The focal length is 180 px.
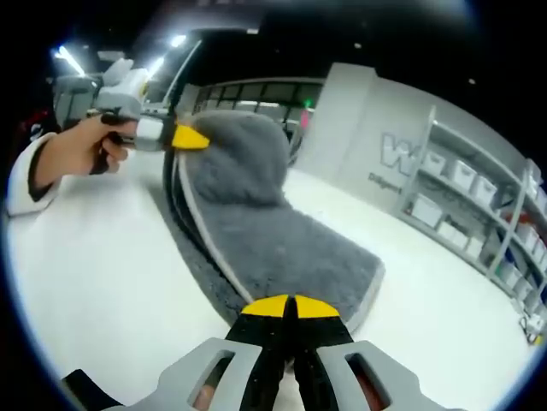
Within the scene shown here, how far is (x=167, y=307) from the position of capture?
9.2 centimetres

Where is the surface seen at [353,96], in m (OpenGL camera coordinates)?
(0.998, 1.703, -2.106)

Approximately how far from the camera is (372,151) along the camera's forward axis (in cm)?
227.7

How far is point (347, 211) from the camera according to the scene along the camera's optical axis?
51.8cm

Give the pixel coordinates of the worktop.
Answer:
[85,257]

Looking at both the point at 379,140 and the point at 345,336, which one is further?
the point at 379,140

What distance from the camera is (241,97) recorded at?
13.730ft

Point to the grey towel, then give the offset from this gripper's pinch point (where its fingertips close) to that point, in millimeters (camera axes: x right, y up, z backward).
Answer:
(273,248), offset (-21, 23, -39)

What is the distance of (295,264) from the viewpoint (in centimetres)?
15.3

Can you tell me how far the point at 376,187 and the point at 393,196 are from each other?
11.10 inches

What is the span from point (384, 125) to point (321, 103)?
996mm

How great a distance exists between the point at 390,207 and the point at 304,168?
54.36 inches

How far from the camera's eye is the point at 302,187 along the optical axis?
2.040 feet

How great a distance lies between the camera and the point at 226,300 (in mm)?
115

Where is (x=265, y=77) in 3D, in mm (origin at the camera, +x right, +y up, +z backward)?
(-490, 3450, -3650)

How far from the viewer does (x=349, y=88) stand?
6.906 feet

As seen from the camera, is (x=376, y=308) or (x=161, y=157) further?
(x=161, y=157)

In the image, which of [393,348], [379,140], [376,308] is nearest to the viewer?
[393,348]

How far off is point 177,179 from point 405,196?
1.973 m
